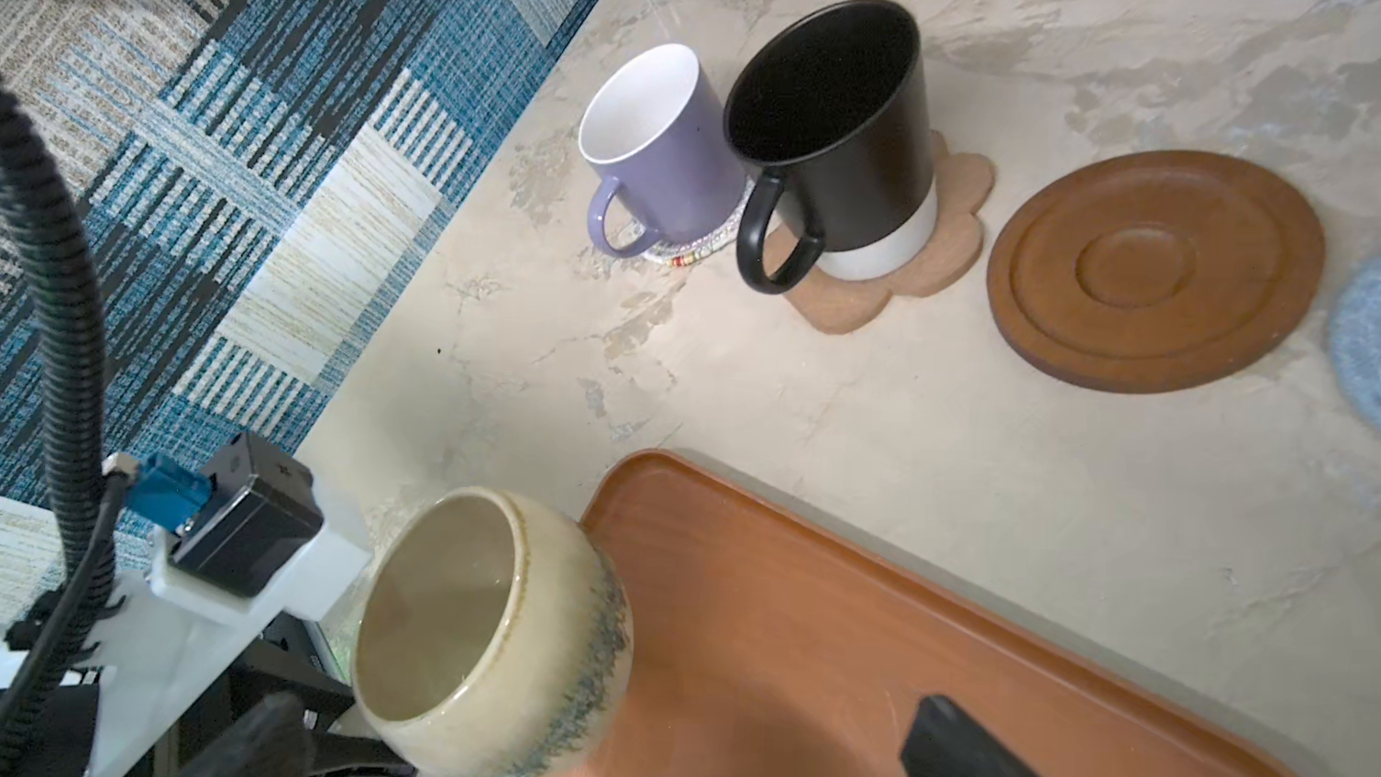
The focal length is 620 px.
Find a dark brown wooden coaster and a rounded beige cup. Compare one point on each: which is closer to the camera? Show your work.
Dark brown wooden coaster: pixel (1152, 276), depth ≈ 26.3 cm
Rounded beige cup: pixel (498, 639), depth ≈ 20.2 cm
Comparison: 20.2 < 26.3
Closer to the camera: rounded beige cup
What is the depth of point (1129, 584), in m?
0.23
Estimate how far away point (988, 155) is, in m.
0.34
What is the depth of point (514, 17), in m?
0.72
